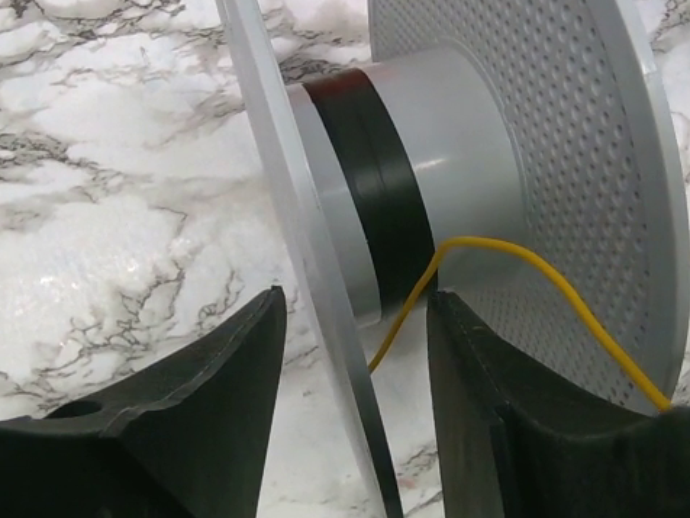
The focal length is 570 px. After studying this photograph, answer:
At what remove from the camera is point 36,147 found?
27.3cm

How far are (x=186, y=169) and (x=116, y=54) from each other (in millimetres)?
65

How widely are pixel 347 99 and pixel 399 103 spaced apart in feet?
0.05

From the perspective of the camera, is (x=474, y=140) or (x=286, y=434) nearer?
(x=474, y=140)

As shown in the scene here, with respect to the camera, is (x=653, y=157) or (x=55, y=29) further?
(x=55, y=29)

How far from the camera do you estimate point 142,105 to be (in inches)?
10.97

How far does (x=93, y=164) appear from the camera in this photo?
10.85 inches

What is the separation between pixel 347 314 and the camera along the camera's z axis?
9.0 cm

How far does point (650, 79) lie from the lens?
9.3 cm

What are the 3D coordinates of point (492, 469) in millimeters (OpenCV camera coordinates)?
(18, 26, 71)

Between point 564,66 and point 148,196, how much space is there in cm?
21.6

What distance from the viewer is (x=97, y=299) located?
0.28 m

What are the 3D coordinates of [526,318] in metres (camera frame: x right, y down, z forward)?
(0.057, 0.018, 0.174)

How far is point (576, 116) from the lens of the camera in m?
0.12

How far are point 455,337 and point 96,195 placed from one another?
22.1 cm

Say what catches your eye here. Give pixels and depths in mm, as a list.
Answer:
- black-banded hub (422, 158): 149 mm

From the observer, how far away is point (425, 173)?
0.15 metres

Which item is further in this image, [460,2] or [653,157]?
[460,2]
